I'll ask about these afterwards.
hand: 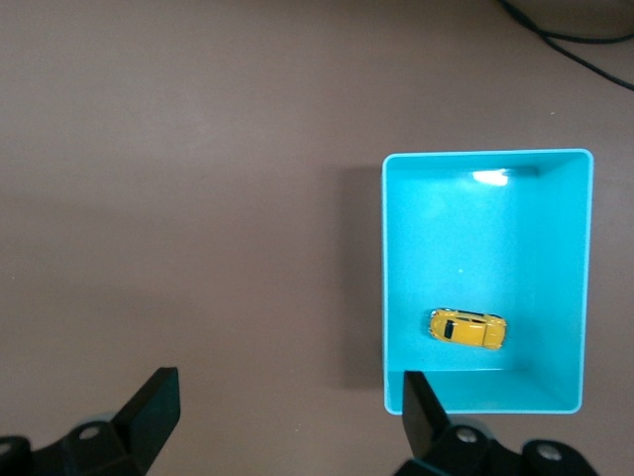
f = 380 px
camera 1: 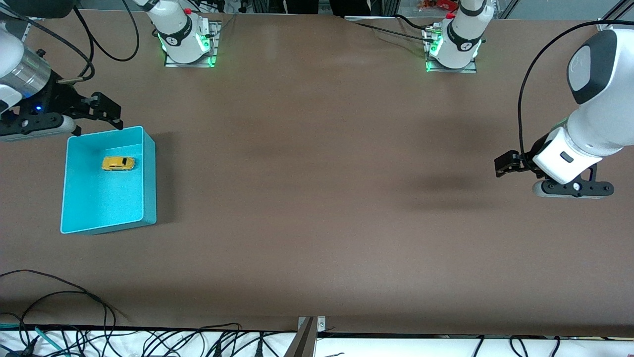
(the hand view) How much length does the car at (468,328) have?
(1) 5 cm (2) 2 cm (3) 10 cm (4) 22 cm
(3) 10 cm
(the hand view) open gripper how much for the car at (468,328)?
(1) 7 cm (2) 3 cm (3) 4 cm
(3) 4 cm
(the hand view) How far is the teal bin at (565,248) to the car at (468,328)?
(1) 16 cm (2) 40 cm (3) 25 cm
(1) 16 cm
